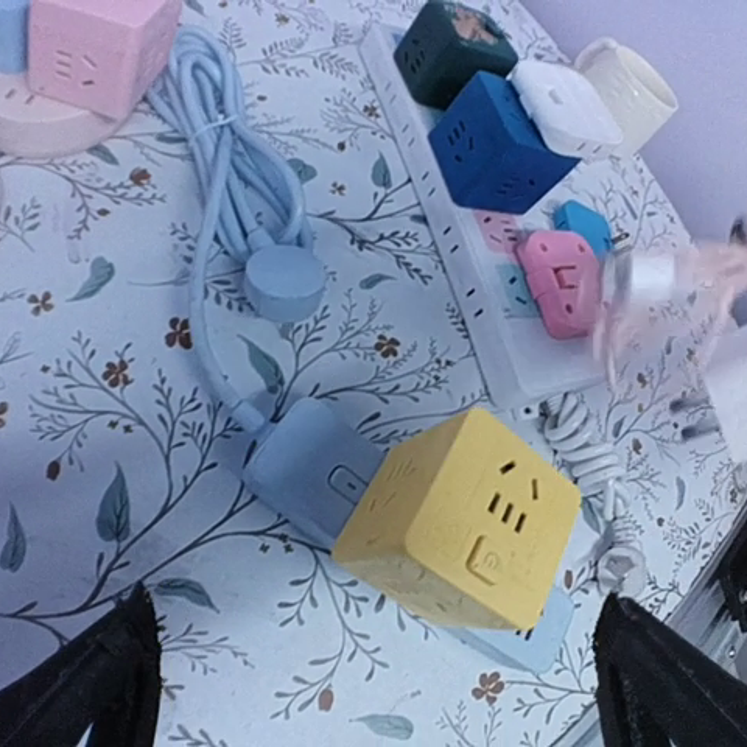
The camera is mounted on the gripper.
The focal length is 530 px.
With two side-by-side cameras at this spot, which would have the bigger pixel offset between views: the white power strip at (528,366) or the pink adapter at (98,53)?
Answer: the pink adapter
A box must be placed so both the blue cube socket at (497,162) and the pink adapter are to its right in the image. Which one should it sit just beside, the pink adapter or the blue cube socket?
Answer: the pink adapter
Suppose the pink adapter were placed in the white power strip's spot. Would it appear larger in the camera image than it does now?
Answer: no
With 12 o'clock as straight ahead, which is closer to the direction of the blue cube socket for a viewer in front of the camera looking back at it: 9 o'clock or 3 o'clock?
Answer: 9 o'clock
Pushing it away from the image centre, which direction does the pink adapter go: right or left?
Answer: left
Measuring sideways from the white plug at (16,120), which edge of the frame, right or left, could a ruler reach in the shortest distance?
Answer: left
